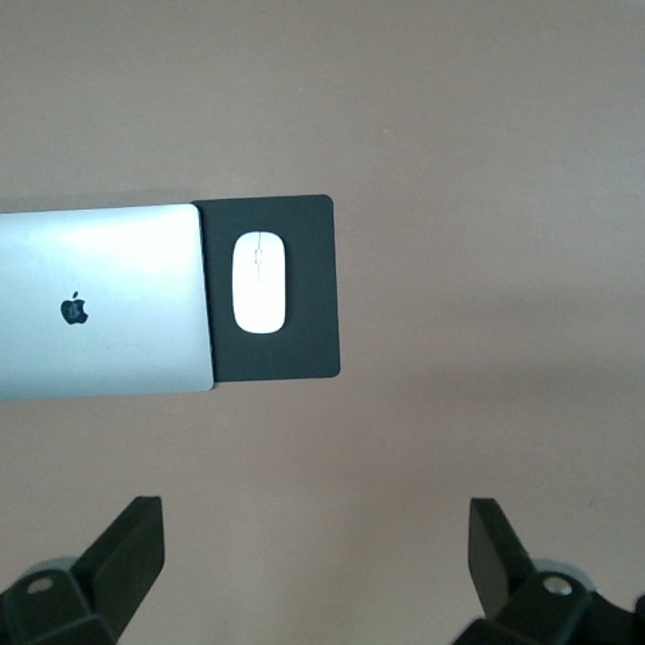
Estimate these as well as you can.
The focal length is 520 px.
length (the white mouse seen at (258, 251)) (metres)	0.112
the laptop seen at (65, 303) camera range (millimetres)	583
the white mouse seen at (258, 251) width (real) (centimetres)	5.9
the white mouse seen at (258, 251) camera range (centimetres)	57.6
